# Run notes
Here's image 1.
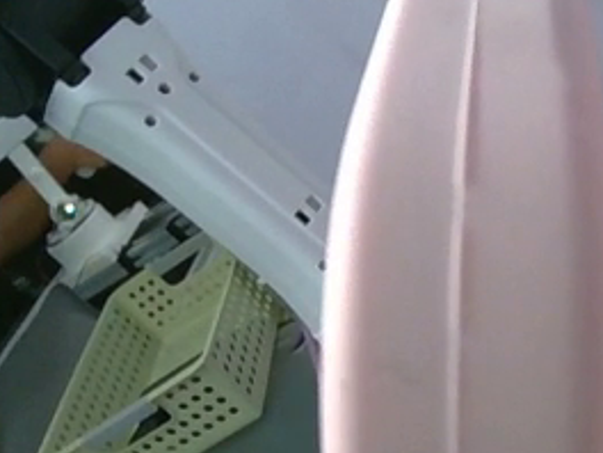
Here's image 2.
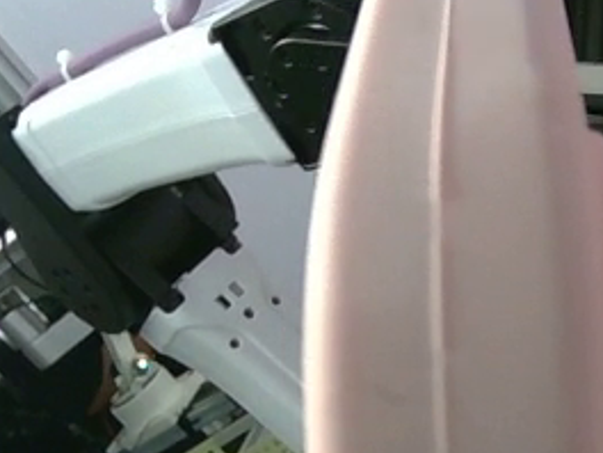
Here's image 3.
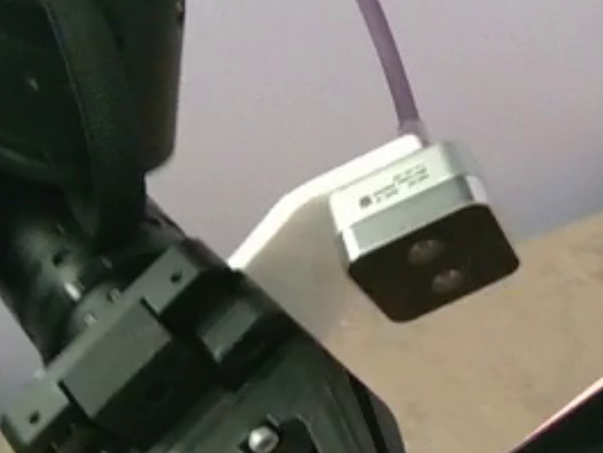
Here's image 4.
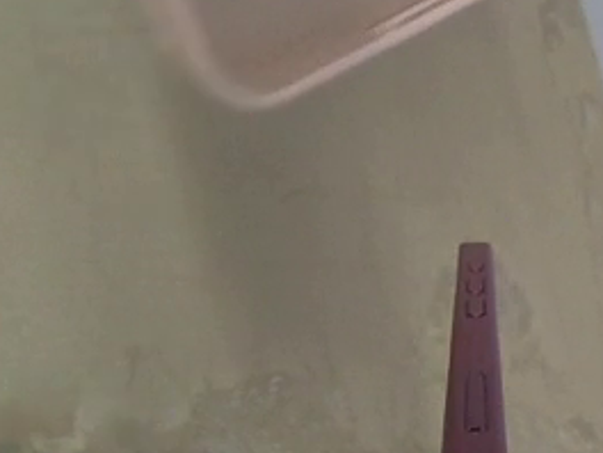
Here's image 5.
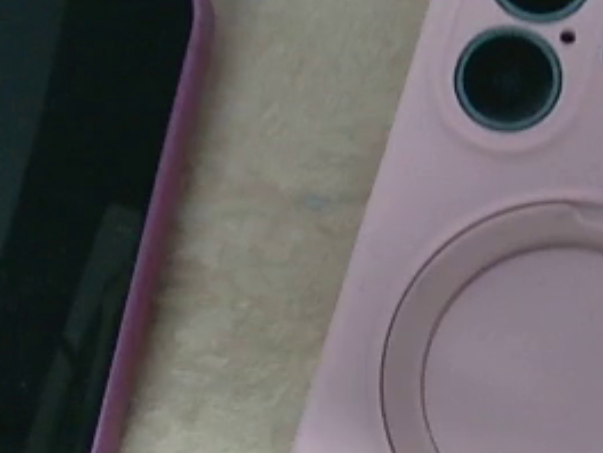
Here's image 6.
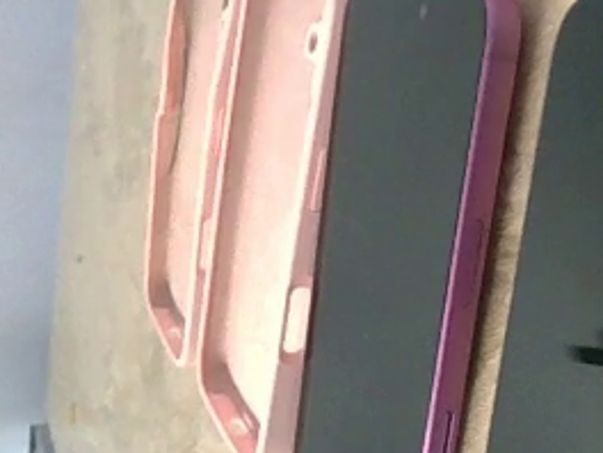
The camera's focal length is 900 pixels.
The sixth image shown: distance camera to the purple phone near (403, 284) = 19.6 centimetres
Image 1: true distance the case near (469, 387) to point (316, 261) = 41.4 centimetres
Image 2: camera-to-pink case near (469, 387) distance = 4.8 centimetres
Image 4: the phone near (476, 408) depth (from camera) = 11.2 centimetres
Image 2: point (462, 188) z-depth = 5.2 centimetres
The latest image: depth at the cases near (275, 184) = 29.1 centimetres
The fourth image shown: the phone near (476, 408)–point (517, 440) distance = 29.0 centimetres
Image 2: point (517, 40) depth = 6.1 centimetres
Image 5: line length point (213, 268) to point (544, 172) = 5.8 centimetres
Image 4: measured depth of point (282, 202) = 33.4 centimetres
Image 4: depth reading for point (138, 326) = 28.1 centimetres
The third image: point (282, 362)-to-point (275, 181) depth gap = 55.9 centimetres
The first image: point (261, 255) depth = 46.6 centimetres
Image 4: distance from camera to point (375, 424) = 33.1 centimetres
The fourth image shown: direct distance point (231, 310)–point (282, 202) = 4.9 centimetres
